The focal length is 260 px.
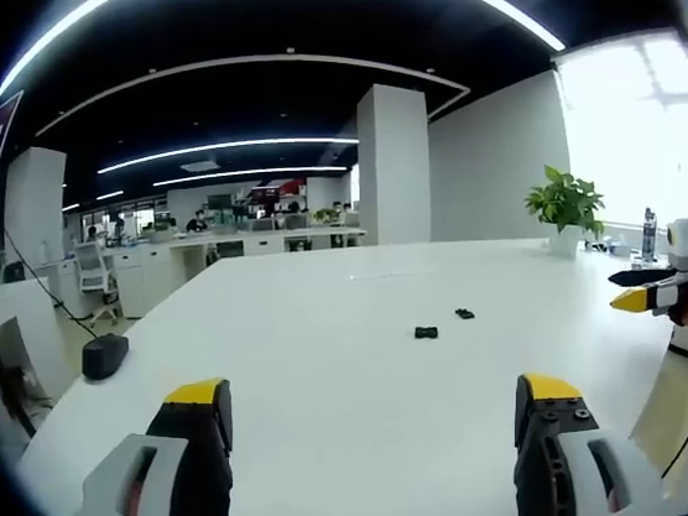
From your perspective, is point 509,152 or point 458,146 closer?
point 509,152

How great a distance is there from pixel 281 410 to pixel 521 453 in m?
0.167

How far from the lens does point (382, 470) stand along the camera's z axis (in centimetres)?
11.3

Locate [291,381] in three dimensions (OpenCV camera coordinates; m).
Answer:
(-0.048, 0.109, 0.211)

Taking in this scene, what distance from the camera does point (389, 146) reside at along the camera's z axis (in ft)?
9.843

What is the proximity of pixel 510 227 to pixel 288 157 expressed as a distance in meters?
4.740

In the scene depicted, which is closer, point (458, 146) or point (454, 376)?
point (454, 376)

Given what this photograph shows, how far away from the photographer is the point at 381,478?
0.108 meters

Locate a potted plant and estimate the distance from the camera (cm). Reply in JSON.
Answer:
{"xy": [564, 210], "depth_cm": 74.2}

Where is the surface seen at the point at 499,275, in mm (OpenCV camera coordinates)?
(379, 42, 561)

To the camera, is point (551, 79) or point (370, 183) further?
point (370, 183)

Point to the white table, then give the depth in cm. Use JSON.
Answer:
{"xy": [329, 369], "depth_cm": 23.3}

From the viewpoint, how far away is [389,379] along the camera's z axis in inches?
8.29

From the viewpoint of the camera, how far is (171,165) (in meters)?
4.833

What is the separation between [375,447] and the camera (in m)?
0.134

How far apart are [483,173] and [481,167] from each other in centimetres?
9.3

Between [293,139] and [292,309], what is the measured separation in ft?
16.288

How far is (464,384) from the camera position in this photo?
18.9 cm

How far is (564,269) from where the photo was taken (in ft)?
1.850
